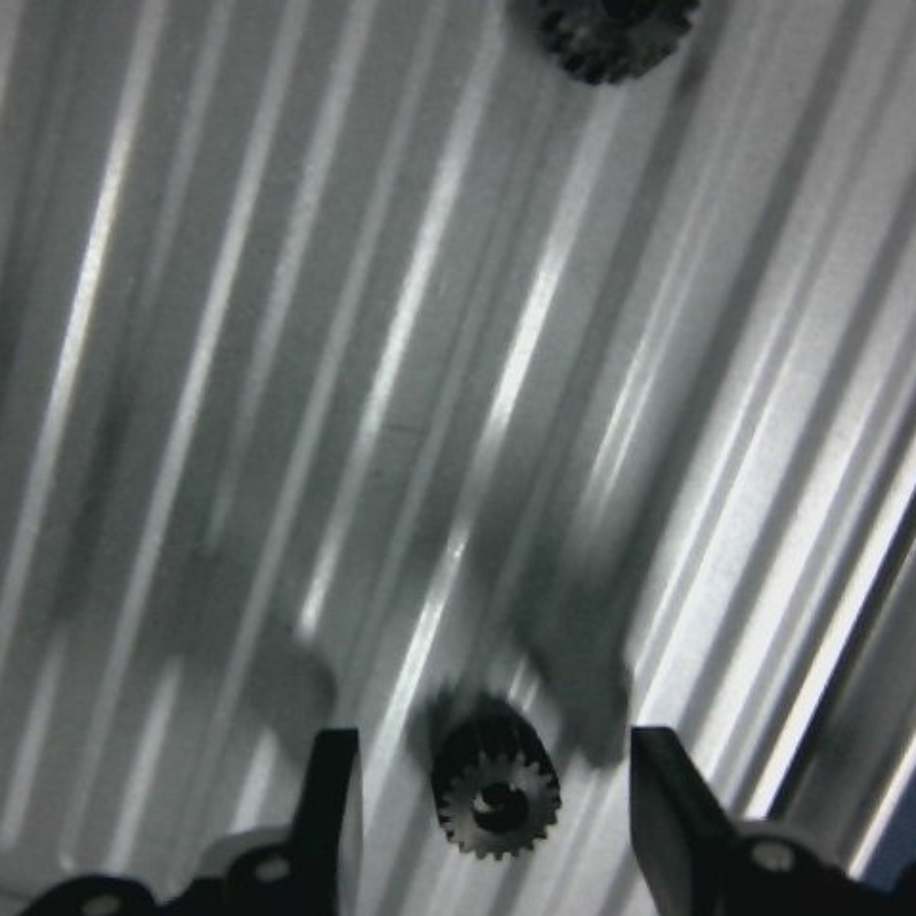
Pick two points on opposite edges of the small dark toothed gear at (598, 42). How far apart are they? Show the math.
Physical span ≈ 1.9 cm
Endpoints: (545, 42), (677, 42)
Span in pixels = 677 − 545 = 132 px
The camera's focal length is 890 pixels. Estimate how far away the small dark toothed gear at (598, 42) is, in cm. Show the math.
Distance from the camera = focal length × physical span ÷ span in pixels = 890 × 1.9 ÷ 132 = 12.8 cm
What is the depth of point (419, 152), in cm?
13.8
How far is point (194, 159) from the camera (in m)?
0.138
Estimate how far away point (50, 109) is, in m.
0.136
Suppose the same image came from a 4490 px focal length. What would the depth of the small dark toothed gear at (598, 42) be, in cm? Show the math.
Distance from the camera = focal length × physical span ÷ span in pixels = 4490 × 1.9 ÷ 132 = 64.6 cm
